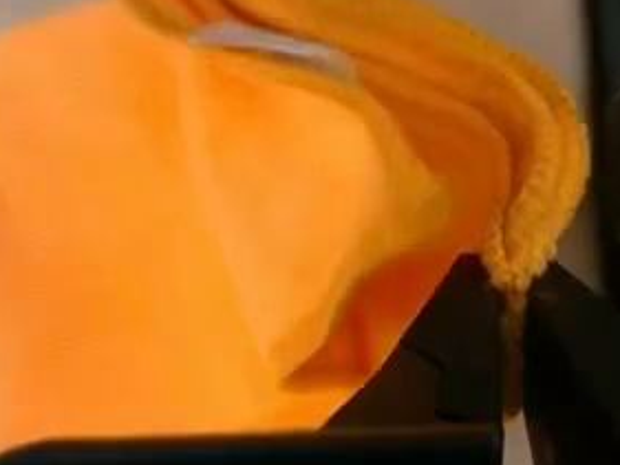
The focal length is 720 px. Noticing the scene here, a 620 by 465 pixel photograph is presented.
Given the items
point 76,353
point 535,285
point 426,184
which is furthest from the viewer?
point 76,353

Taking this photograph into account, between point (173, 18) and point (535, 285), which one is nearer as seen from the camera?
point (535, 285)

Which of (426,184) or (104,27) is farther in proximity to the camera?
(104,27)

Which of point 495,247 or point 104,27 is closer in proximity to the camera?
point 495,247

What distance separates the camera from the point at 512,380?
8.9 cm

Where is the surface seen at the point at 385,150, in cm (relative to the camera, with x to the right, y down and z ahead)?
(1.2, -1.3, 11.5)

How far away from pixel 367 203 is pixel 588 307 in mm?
45

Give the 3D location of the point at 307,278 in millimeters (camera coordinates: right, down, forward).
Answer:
(0, 8, 135)

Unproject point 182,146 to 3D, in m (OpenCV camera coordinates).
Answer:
(-0.035, -0.024, 0.208)

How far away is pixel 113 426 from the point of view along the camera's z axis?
0.20 meters

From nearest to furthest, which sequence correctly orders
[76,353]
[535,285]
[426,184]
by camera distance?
[535,285], [426,184], [76,353]

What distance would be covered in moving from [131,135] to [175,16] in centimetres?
8.3

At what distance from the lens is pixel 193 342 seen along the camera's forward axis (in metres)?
0.20

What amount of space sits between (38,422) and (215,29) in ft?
0.40

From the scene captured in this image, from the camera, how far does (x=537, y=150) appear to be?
0.10 meters

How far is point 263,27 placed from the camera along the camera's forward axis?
5.13 inches

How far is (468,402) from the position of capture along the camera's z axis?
0.209 ft

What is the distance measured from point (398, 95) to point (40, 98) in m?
0.14

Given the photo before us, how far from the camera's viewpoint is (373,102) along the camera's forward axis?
4.65 inches

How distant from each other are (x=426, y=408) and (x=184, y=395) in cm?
14.3

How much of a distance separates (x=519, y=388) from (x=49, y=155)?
0.16m

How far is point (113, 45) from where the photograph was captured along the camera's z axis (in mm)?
218

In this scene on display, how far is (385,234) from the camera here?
0.393ft
